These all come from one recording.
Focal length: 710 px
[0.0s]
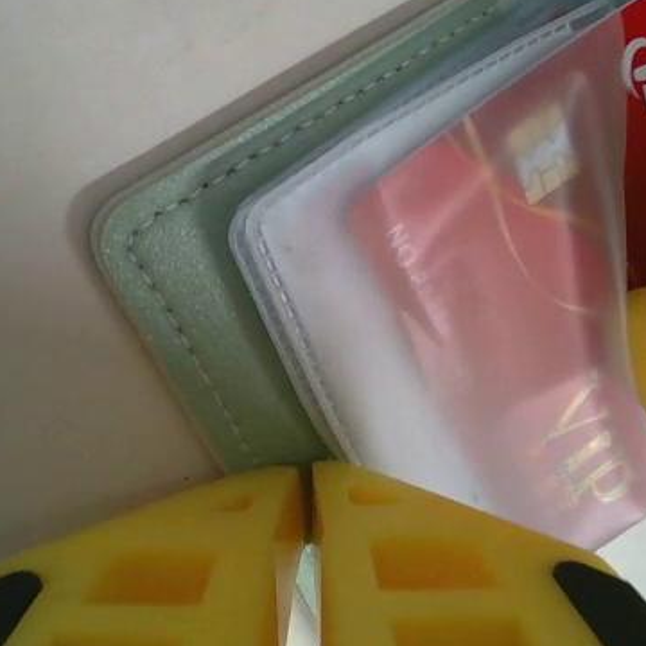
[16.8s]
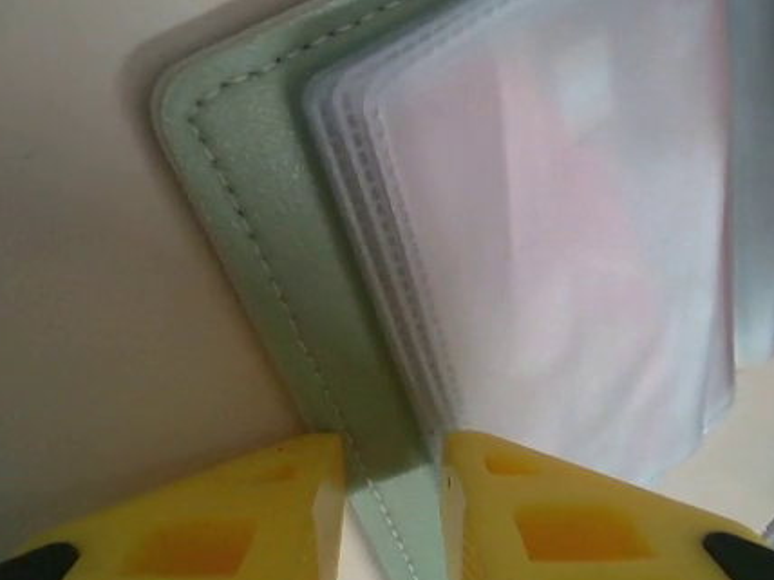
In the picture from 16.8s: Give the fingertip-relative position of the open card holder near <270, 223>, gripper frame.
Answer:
Left: 13 mm, up: 37 mm, back: 2 mm
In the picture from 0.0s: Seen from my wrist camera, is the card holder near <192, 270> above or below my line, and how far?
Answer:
Up: 35 mm
